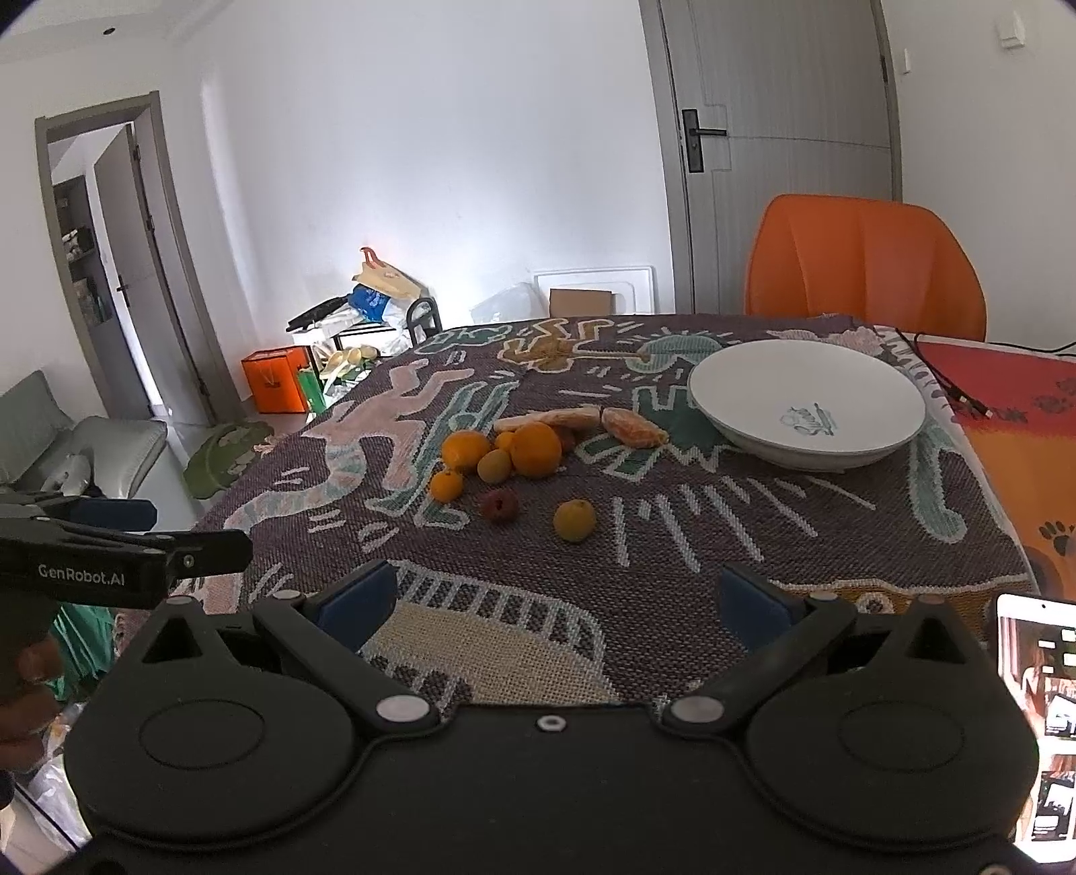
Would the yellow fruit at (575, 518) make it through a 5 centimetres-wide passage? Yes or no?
Yes

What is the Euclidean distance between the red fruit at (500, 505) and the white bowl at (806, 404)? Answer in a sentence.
The distance from the red fruit at (500, 505) to the white bowl at (806, 404) is 28.6 centimetres.

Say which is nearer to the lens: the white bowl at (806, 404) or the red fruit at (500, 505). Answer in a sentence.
Looking at the white bowl at (806, 404) and the red fruit at (500, 505), the camera sits closer to the red fruit.

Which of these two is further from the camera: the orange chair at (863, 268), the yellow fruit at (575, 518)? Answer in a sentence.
Ranking the orange chair at (863, 268) and the yellow fruit at (575, 518) by depth, the farther comes out as the orange chair.

